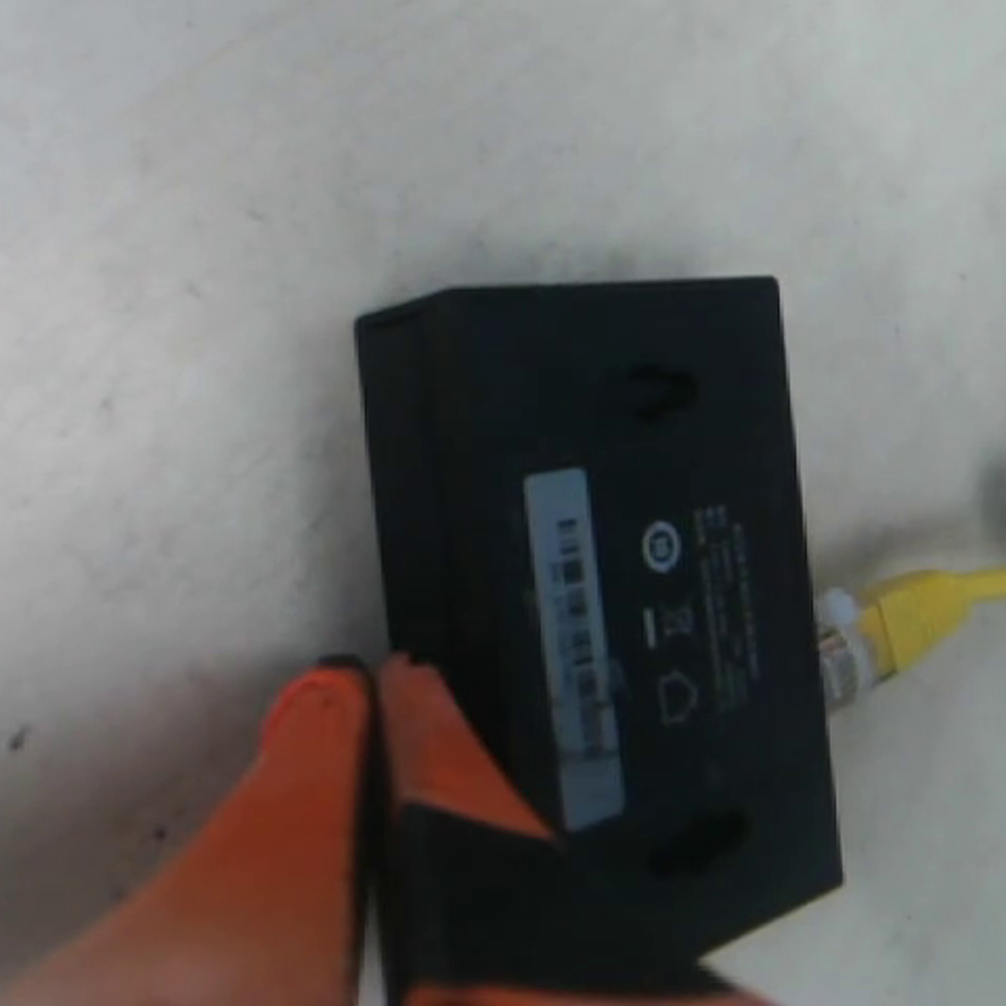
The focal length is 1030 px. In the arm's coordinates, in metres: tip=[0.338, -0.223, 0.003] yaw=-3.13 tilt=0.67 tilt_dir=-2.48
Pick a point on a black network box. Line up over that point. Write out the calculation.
Black network box: pixel (604, 606)
Where the gripper would land: (326, 711)
Error right in the image ≈ 0.022 m
Error up in the image ≈ 0.015 m
Image right, in the arm's axes = (cos(yaw), sin(yaw)) = (cos(-3.13), sin(-3.13)) = (-1.000, -0.012)
Image up, in the arm's axes = (-sin(yaw), cos(yaw)) = (0.012, -1.000)
Move = error right × image right + error up × image up = 0.022 × (-1.000, -0.012) + 0.015 × (0.012, -1.000) = (-0.022, -0.015) m
New position = tip + move = (0.338, -0.223) + (-0.022, -0.015) = (0.316, -0.238) m
Distance to move = √((-0.022)² + (-0.015)²) = 0.027 m
Lined up before the move (within 0.02 m)? 0.027 ≥ 0.02, so no
